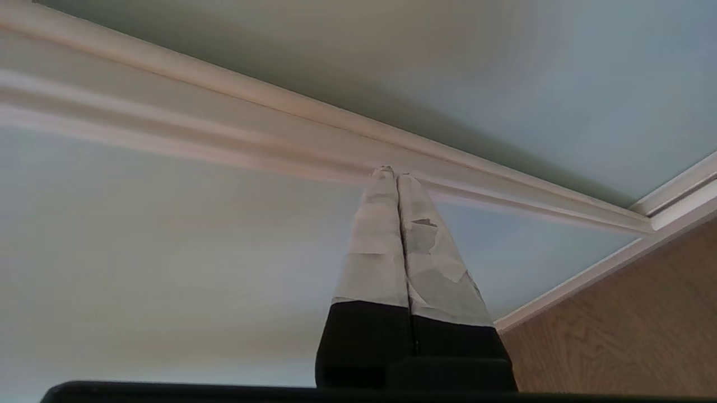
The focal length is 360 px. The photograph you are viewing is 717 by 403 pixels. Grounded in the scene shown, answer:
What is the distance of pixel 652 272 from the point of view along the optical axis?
0.570m

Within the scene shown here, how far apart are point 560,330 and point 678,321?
17.0 centimetres

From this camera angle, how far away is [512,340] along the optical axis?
710mm

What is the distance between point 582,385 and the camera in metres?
0.617

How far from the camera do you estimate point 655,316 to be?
1.840 feet

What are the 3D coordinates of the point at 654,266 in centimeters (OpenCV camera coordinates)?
(46.5, 10.6, 56.8)

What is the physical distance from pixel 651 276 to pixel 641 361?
0.448 feet

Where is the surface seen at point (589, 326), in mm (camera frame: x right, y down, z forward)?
(394, 220, 622)

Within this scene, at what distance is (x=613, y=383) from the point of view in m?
0.587

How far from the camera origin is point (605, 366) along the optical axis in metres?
0.598

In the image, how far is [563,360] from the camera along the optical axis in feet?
2.108

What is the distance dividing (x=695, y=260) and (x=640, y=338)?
14.7cm

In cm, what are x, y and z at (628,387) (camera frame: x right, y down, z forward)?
(42.5, 30.0, 56.9)

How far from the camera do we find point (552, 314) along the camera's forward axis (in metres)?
0.665

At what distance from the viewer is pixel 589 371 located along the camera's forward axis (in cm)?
61.3
